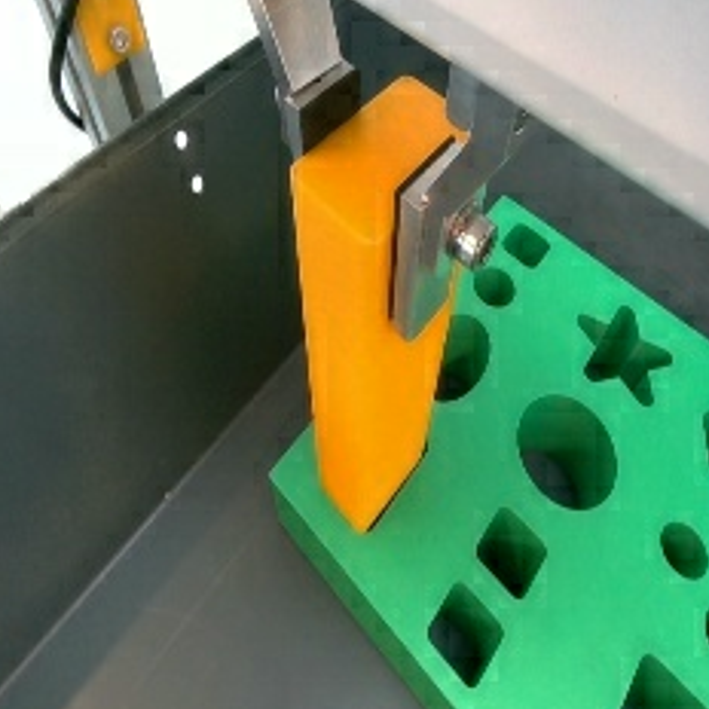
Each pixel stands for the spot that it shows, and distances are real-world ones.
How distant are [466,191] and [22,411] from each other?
21.4 cm

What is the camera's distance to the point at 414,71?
1.130 ft

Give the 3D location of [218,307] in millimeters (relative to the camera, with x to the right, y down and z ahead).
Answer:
(-82, -21, 287)

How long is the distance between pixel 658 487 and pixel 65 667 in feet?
1.061

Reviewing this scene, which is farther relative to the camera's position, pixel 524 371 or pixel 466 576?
pixel 524 371

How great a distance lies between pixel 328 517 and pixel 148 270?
13.5cm

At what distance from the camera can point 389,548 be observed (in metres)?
0.234

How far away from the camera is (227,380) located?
306 mm

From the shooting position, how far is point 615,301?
0.308m

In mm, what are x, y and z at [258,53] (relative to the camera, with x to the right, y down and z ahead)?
(-54, -126, 265)

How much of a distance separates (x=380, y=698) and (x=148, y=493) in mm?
160

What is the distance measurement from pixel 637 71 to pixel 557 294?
256 millimetres

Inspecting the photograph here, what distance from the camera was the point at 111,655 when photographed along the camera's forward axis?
0.824 ft

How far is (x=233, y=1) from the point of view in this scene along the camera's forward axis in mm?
582

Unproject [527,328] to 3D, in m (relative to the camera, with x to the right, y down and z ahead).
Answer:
(0.106, -0.012, 0.296)

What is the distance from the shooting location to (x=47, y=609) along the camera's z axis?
252mm

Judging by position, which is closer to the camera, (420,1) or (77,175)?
(420,1)

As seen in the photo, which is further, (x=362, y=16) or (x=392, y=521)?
(x=362, y=16)

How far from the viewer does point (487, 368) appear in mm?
282

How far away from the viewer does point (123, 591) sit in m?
0.266

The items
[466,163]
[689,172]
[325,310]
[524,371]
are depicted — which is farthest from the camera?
[524,371]

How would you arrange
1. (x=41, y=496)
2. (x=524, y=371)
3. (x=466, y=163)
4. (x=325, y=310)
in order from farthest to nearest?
(x=524, y=371), (x=41, y=496), (x=325, y=310), (x=466, y=163)

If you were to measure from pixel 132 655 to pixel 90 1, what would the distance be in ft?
0.838
